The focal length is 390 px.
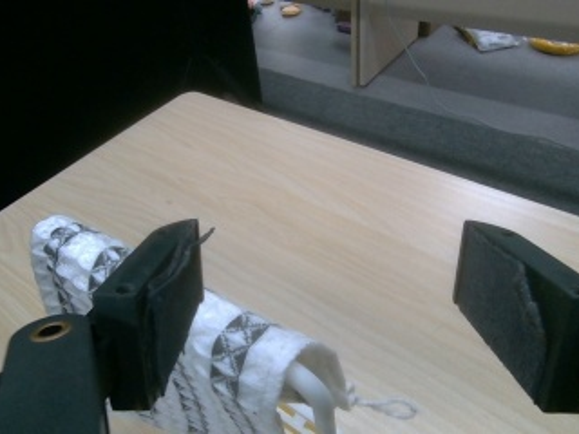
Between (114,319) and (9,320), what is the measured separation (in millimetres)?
414

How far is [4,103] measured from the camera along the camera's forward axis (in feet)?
3.267

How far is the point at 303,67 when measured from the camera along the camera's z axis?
73.50 inches

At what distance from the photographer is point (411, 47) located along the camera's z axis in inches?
75.04

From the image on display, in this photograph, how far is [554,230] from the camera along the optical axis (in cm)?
38.0

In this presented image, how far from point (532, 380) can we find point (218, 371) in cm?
9.5

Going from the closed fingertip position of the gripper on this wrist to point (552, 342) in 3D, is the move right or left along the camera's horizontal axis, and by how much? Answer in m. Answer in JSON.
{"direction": "right", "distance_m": 0.037}

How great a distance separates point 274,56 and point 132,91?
0.896 meters

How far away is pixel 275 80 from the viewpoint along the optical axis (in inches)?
73.16

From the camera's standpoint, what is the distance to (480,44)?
1.786 meters

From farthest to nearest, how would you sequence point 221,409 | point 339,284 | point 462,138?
1. point 462,138
2. point 339,284
3. point 221,409

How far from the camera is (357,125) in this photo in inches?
62.25

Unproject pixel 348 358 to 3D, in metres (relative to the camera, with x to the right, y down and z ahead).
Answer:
(0.048, 0.116, 0.320)

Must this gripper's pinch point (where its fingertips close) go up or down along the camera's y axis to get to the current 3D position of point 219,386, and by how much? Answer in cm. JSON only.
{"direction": "down", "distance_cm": 5.2}

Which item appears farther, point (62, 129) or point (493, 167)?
point (493, 167)

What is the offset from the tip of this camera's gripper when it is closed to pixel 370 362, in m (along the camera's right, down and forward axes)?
(0.055, 0.111, 0.204)

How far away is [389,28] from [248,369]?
1.805 meters

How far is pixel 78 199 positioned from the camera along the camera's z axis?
49.9cm

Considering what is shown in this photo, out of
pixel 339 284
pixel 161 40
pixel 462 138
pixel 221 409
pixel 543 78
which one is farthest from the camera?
pixel 543 78

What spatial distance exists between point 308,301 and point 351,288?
0.138 ft

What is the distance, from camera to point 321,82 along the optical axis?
5.767ft

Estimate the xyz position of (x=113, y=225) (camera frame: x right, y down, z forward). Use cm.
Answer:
(-20.5, 1.0, 45.9)

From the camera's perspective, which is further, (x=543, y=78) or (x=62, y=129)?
(x=543, y=78)

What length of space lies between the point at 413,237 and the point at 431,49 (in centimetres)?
177.6

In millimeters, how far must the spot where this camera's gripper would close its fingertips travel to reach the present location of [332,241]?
296

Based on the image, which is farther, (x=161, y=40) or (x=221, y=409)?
(x=161, y=40)

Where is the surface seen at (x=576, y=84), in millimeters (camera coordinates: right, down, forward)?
(1170, -542, 1580)
